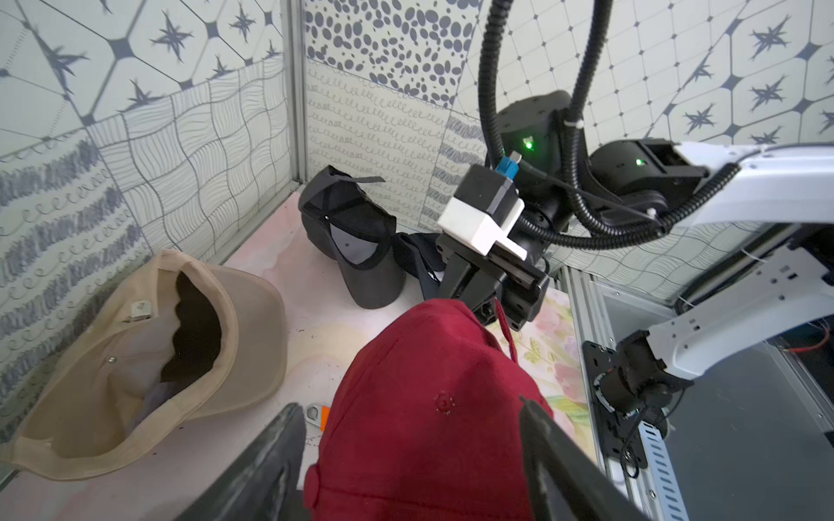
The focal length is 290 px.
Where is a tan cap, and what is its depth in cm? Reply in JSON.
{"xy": [135, 361], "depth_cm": 39.6}
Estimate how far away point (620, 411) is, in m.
0.497
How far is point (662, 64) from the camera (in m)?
0.468
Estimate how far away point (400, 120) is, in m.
0.640
